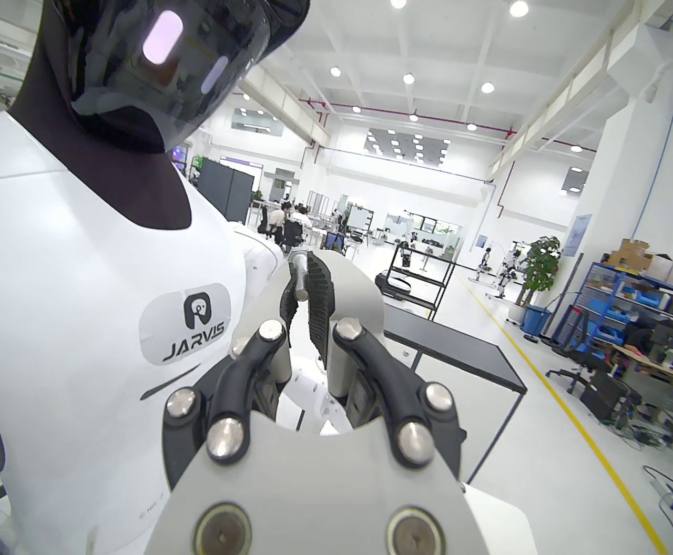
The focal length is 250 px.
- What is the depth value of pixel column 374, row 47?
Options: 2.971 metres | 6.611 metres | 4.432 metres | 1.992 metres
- 4.432 metres
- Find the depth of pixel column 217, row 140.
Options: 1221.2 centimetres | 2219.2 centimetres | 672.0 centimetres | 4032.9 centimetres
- 672.0 centimetres
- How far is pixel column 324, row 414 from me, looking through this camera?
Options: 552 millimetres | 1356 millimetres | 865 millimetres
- 552 millimetres
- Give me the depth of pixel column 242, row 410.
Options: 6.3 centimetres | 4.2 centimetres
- 6.3 centimetres
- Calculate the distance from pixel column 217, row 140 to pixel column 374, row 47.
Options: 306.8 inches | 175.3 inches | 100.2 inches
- 175.3 inches
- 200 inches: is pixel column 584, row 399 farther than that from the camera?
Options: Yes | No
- No
